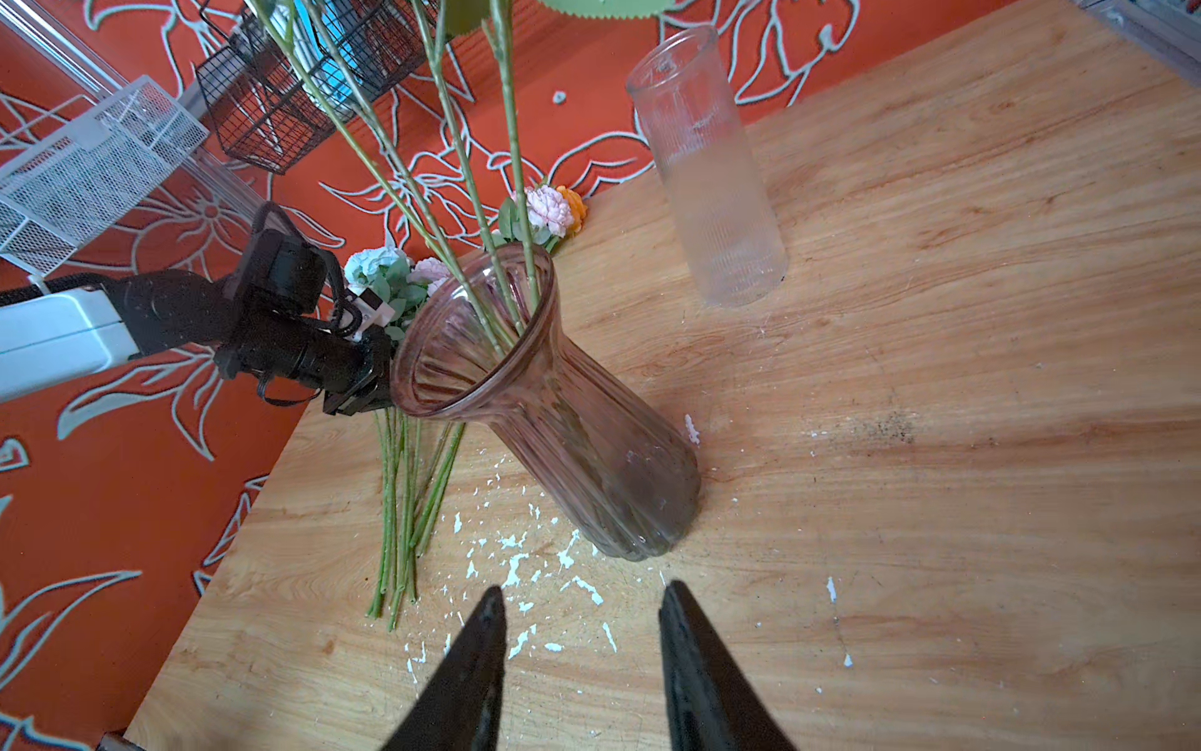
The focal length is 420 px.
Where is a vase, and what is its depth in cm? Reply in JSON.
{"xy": [590, 439], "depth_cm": 23.5}
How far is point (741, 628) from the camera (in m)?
0.261
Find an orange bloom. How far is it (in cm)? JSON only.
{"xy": [569, 194], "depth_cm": 60.6}
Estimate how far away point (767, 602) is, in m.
0.262
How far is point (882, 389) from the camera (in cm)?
29.6
